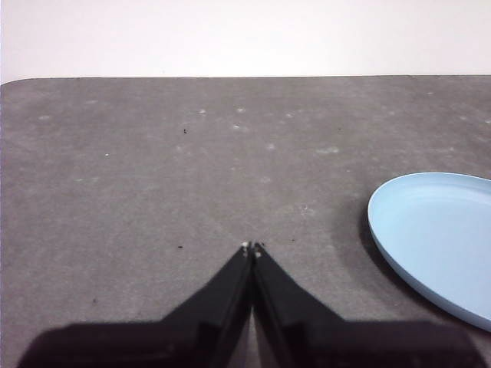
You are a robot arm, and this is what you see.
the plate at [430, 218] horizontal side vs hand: right
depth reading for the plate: 34 cm
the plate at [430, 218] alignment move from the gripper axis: right 17 cm; down 8 cm
